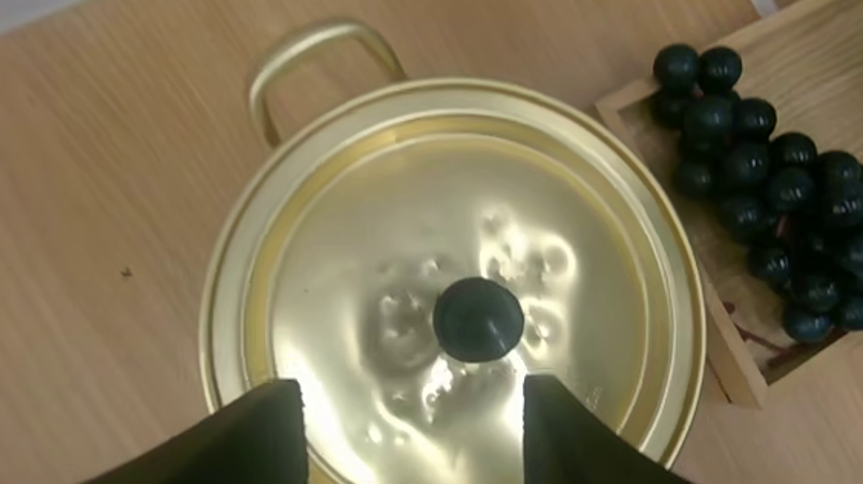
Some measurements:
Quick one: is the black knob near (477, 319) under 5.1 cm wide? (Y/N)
Y

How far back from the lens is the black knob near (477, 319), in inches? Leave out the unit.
6.9

